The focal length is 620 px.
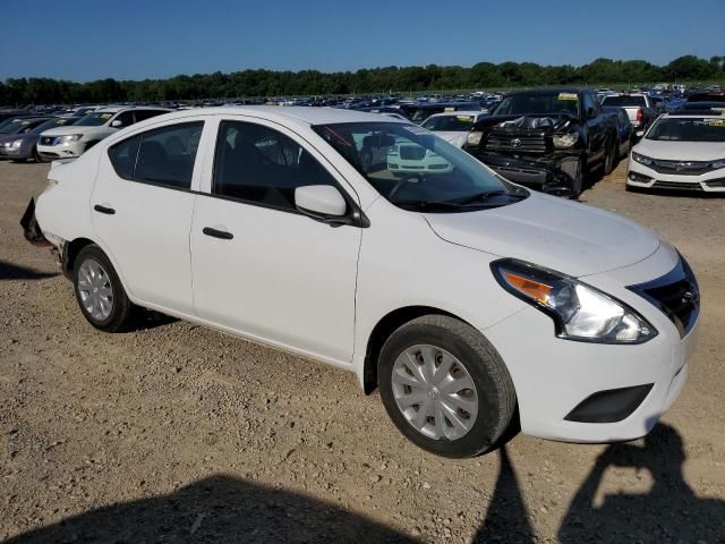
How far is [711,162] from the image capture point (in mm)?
10516

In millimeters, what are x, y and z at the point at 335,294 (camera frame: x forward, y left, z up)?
(3236, 139, -115)

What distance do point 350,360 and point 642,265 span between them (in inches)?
60.5

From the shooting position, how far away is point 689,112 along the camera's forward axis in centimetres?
1328

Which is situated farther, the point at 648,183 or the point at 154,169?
the point at 648,183

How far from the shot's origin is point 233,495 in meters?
2.86

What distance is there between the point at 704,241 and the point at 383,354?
19.9 feet

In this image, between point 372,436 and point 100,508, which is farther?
point 372,436

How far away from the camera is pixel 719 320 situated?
16.0 ft

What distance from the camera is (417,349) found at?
3.04m

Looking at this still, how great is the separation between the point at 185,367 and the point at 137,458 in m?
1.09

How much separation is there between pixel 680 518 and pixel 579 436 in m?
0.52

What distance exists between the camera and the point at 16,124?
21.6 m

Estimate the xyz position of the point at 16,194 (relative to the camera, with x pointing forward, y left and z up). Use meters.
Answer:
(12.78, 7.13, 1.60)

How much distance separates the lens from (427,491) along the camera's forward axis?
9.41 ft

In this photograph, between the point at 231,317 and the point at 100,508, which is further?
the point at 231,317

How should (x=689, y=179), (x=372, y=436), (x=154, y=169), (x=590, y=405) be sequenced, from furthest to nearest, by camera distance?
1. (x=689, y=179)
2. (x=154, y=169)
3. (x=372, y=436)
4. (x=590, y=405)

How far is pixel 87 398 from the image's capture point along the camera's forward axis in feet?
12.5

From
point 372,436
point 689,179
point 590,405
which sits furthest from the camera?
point 689,179

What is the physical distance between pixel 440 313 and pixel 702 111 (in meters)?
13.0

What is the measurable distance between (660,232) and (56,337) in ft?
23.7

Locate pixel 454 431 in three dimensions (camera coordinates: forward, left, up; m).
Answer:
(3.03, -0.45, -0.78)

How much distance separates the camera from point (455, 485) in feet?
9.54
